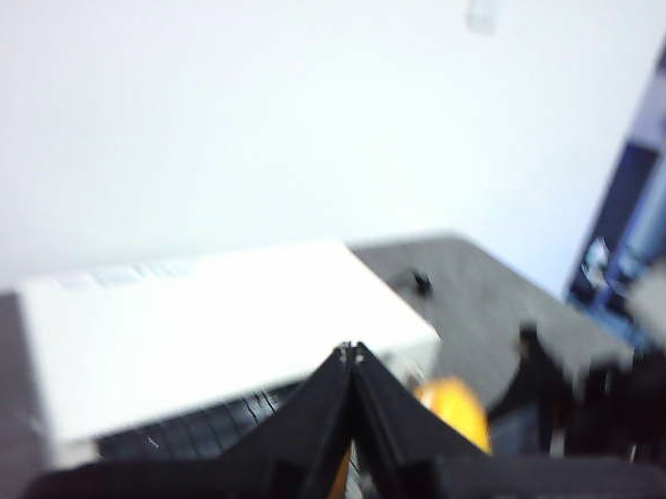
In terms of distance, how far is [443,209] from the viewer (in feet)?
3.901

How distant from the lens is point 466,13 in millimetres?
951

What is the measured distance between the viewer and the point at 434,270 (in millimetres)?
1061

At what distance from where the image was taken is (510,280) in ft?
3.554

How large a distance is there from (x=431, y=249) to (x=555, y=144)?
0.446m

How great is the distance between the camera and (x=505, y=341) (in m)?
0.882

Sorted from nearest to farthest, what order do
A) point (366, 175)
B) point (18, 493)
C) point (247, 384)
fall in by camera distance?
point (247, 384), point (18, 493), point (366, 175)

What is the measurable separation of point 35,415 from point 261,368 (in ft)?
1.076

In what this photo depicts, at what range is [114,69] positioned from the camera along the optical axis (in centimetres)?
71.6

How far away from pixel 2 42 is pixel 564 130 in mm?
1154

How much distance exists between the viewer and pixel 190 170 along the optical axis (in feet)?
2.750

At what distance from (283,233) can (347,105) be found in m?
0.265

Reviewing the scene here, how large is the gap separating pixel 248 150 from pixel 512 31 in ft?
1.915

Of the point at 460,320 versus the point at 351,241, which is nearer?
the point at 460,320

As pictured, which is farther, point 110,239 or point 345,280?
point 110,239

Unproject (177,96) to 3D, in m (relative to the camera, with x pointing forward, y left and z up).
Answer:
(0.771, 0.226, 0.224)

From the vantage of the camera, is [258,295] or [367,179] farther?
[367,179]

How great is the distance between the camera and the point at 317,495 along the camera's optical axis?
80 mm

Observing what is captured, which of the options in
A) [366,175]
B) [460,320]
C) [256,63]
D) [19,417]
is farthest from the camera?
[366,175]

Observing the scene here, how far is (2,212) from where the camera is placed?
73.6cm

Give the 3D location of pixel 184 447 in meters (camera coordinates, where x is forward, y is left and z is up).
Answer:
(0.490, 0.138, -0.185)

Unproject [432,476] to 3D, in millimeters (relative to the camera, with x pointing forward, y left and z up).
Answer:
(54, -10, -24)

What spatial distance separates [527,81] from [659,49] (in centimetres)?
47.9
